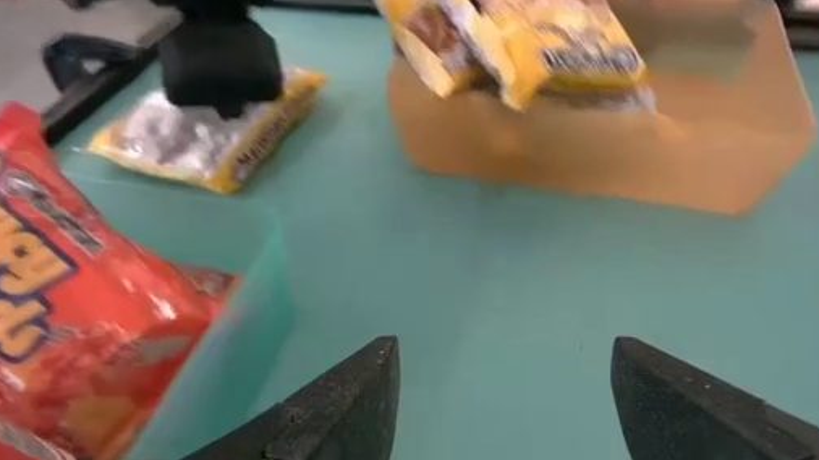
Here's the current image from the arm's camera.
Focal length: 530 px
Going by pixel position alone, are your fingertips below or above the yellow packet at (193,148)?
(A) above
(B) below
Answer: B
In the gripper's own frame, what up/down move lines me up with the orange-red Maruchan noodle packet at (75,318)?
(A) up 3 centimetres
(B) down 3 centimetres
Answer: B
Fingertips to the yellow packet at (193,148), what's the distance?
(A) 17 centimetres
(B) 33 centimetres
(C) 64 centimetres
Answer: B
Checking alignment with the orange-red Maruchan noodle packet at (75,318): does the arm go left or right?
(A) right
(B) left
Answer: B
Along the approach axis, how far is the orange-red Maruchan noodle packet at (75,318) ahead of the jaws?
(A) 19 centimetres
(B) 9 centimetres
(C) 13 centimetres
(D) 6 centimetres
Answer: B
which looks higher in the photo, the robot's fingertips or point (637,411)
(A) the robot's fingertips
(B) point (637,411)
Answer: A
